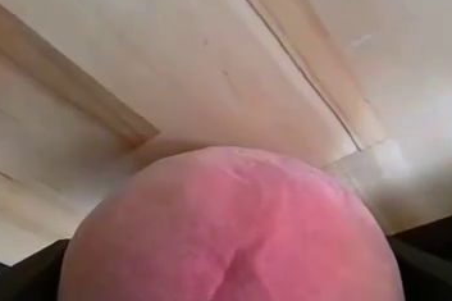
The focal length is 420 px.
| pixel of the pink fruit | x=234, y=288 |
